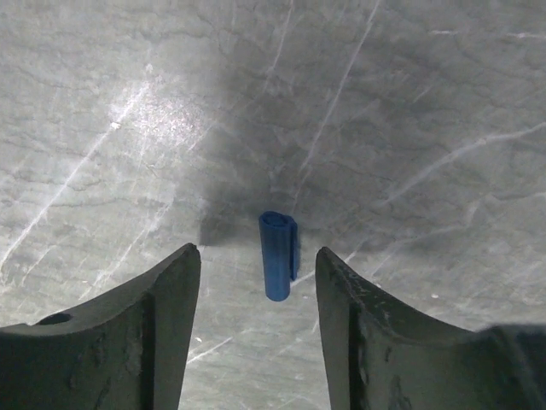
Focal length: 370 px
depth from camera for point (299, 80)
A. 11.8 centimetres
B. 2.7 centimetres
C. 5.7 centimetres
A
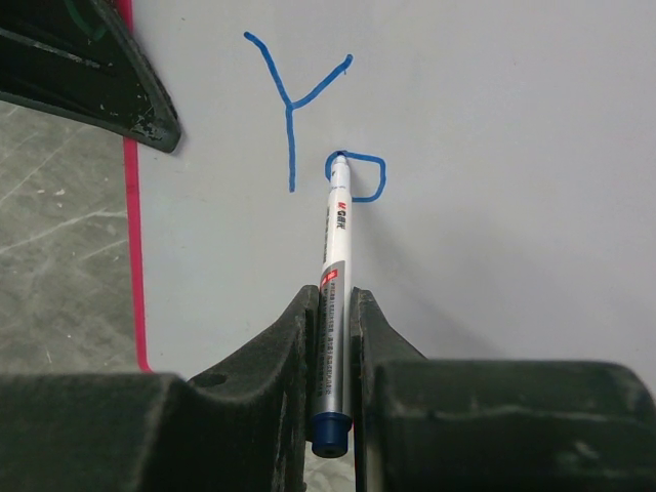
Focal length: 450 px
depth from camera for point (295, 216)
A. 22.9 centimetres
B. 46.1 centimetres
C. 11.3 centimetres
A
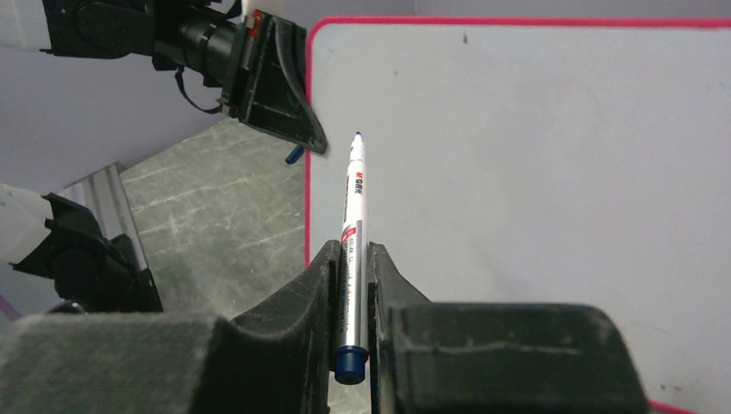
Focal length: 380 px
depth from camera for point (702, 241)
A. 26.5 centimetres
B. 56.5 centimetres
A
